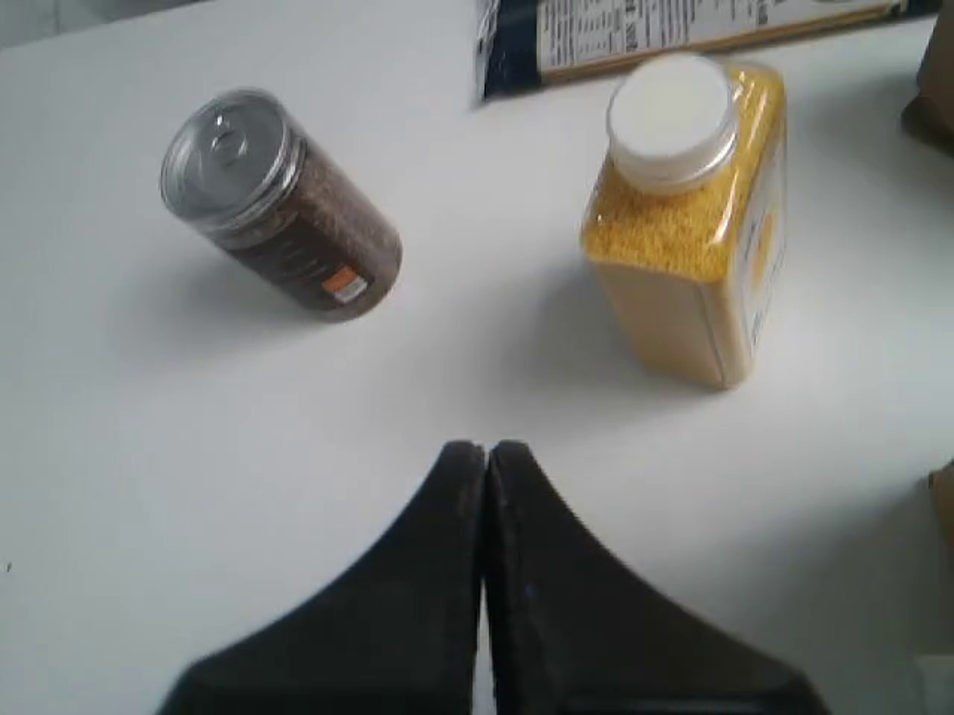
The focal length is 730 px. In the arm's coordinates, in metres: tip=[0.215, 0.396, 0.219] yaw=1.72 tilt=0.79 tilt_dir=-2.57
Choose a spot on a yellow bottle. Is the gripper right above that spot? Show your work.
Yellow bottle: at (693, 224)
Spot straight below the gripper: (672, 577)
Error right in the picture: about 0.031 m
Error up in the picture: about 0.111 m
Picture right, in the arm's axes = (cos(yaw), sin(yaw)) = (cos(1.72), sin(1.72)) = (-0.149, 0.989)
Picture up, in the arm's axes = (-sin(yaw), cos(yaw)) = (-0.989, -0.149)
Move = error right * picture right + error up * picture up = 0.031 * (-0.149, 0.989) + 0.111 * (-0.989, -0.149) = (-0.114, 0.014) m
Target = tip + move = (0.215, 0.396) + (-0.114, 0.014) = (0.101, 0.410) m
Length of the move = sqrt((-0.114)^2 + 0.014^2) = 0.115 m
Lined up (within 0.02 m)? 0.115 >= 0.02, so no
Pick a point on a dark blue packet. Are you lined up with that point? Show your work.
Dark blue packet: at (671, 30)
Spot straight below the gripper: (672, 577)
Error right in the picture: about 0.023 m
Error up in the picture: about 0.295 m
Picture right, in the arm's axes = (cos(yaw), sin(yaw)) = (cos(1.72), sin(1.72)) = (-0.149, 0.989)
Picture up, in the arm's axes = (-sin(yaw), cos(yaw)) = (-0.989, -0.149)
Move = error right * picture right + error up * picture up = 0.023 * (-0.149, 0.989) + 0.295 * (-0.989, -0.149) = (-0.295, -0.021) m
Target = tip + move = (0.215, 0.396) + (-0.295, -0.021) = (-0.080, 0.375) m
Length of the move = sqrt((-0.295)^2 + (-0.021)^2) = 0.296 m
Lined up (within 0.02 m)? 0.296 >= 0.02, so no
